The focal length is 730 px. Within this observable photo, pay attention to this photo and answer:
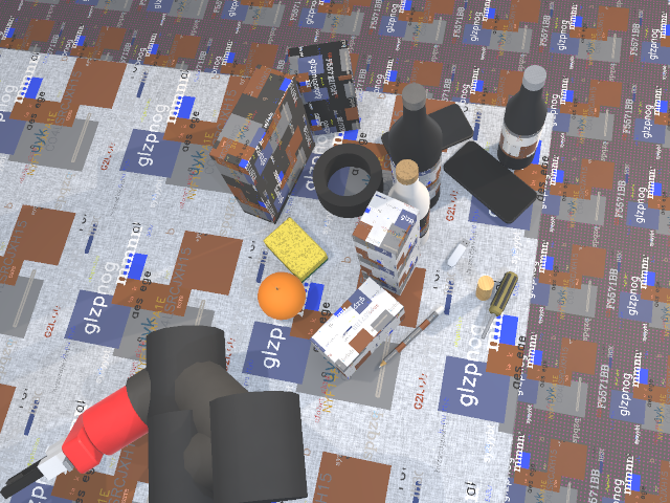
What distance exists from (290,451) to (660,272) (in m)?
1.55

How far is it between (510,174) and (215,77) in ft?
1.82

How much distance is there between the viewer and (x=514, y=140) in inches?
43.52

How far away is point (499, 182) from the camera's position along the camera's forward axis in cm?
117.7

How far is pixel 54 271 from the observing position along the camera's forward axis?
1.23 metres

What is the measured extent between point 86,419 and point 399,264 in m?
0.47

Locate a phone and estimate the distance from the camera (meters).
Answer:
(490,181), 1.180 meters

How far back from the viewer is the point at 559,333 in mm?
2006

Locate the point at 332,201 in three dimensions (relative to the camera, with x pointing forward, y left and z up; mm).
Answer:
(1157, 4, 79)

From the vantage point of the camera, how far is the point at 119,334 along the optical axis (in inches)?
46.27

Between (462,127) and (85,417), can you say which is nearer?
(85,417)

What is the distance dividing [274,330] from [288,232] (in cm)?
15.9

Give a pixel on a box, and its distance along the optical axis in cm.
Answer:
(358, 327), 106.2 cm

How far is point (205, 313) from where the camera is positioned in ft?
3.84

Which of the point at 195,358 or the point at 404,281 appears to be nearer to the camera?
the point at 195,358

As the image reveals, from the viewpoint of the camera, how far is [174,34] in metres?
2.50

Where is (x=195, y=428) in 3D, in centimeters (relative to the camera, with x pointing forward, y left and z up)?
(89.5, 17.2, -21.7)

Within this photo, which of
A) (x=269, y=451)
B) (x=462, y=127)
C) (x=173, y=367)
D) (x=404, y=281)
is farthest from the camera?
(x=462, y=127)

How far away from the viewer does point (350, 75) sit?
1097 millimetres

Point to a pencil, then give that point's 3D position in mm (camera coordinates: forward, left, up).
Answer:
[411, 335], at (1109, -117, -128)
